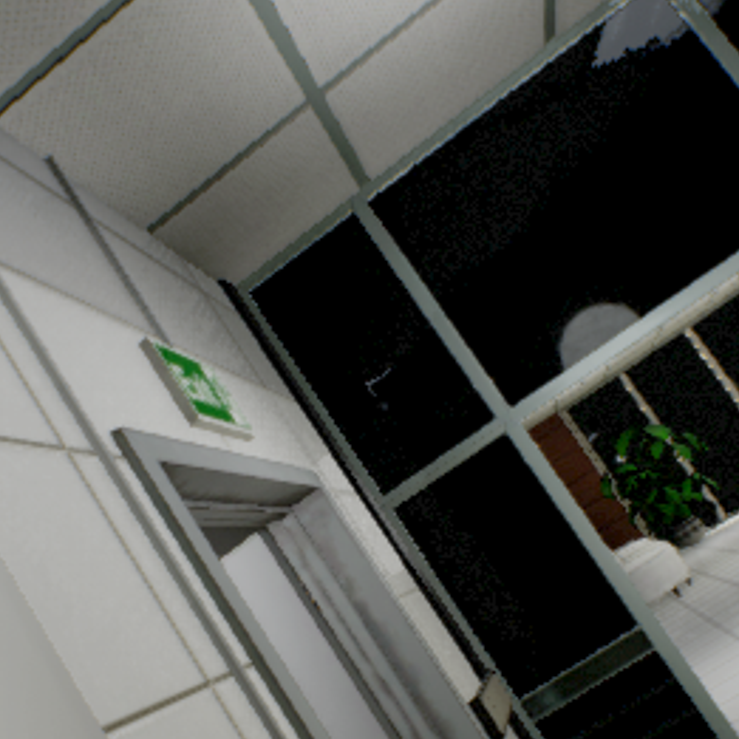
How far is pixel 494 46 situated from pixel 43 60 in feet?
6.72

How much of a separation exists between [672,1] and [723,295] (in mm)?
13142

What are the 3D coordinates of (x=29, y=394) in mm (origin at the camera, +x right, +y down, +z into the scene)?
(-623, 59, 1653)

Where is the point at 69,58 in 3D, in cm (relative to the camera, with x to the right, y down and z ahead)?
(-82, -82, 263)

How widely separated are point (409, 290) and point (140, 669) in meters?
3.07

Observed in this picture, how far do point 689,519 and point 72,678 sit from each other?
603 inches

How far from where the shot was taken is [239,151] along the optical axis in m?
3.51

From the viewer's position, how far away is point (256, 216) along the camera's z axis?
13.1ft

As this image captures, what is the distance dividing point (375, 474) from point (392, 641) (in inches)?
45.4

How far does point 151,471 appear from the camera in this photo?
73.3 inches

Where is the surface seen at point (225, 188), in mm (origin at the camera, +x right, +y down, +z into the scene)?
(-565, -661, 3657)

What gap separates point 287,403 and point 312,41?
1402mm

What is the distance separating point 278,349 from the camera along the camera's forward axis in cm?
433

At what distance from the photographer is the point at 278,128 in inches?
141

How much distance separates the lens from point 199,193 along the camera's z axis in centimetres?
359

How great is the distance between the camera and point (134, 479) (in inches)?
71.8

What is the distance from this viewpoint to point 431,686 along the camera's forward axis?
306 cm

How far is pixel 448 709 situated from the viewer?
303 centimetres
